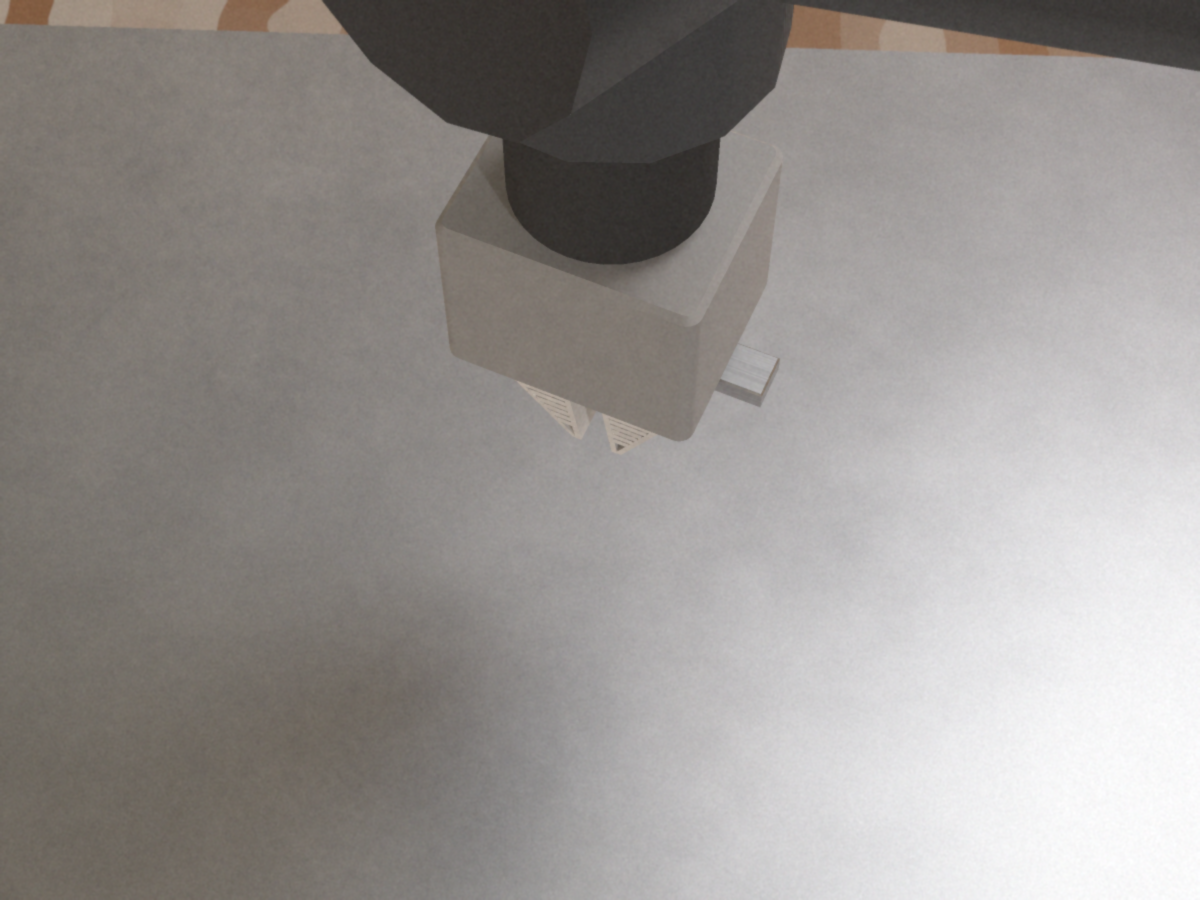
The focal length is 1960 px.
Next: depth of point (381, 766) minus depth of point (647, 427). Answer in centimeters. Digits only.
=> 9.1
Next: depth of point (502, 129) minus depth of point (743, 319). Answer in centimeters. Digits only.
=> -14.6
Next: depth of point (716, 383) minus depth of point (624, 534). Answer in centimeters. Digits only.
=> -13.3
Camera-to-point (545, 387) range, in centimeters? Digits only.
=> 49.4
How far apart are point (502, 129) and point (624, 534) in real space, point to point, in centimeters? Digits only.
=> 29.0
